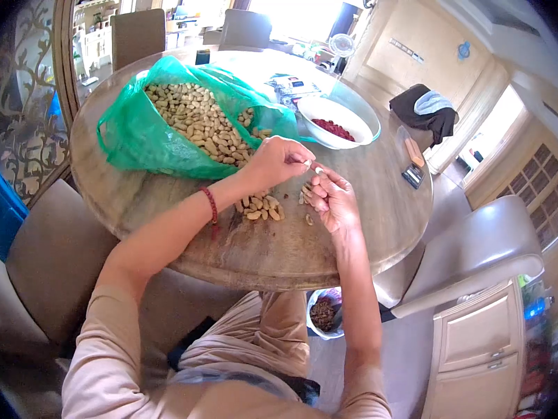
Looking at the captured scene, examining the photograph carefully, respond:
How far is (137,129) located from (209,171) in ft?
0.511

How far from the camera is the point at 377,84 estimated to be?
1.793 meters

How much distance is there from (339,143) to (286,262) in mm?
300

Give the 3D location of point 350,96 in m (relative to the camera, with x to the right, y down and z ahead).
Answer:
(0.313, -0.499, 0.818)

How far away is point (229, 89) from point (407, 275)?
913mm

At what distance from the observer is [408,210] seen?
501mm

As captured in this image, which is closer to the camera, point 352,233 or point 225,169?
point 352,233

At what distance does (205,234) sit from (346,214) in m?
0.219

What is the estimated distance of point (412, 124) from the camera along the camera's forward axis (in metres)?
1.048

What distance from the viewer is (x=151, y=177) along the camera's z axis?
355mm

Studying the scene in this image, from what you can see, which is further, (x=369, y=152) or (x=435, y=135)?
(x=435, y=135)

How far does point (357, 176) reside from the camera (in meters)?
0.518

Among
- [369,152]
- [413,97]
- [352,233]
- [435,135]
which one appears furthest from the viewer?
[413,97]

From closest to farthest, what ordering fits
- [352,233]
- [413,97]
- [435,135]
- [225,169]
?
[352,233] < [225,169] < [435,135] < [413,97]

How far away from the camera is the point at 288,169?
32.0 cm

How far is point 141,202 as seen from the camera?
31.6cm

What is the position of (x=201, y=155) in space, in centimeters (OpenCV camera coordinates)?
(-12.5, -8.9, 32.6)

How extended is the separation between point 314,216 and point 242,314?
317mm

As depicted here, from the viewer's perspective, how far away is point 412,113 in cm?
107.1

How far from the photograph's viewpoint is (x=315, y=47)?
2259 millimetres

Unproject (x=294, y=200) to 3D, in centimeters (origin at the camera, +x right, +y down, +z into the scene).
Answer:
(3.0, -1.7, 40.9)

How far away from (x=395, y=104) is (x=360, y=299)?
1427 millimetres
